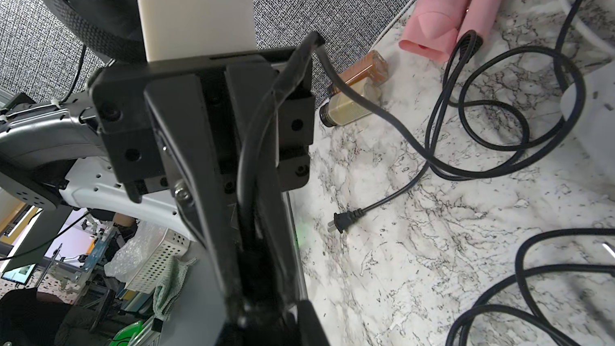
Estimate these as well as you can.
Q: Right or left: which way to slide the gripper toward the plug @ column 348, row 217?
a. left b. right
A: b. right
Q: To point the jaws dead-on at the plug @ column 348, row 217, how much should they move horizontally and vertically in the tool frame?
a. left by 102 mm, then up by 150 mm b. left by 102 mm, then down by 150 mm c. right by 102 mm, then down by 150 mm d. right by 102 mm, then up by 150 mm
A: c. right by 102 mm, then down by 150 mm
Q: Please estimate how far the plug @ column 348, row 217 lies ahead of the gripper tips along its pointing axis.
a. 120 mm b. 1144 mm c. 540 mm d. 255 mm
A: d. 255 mm
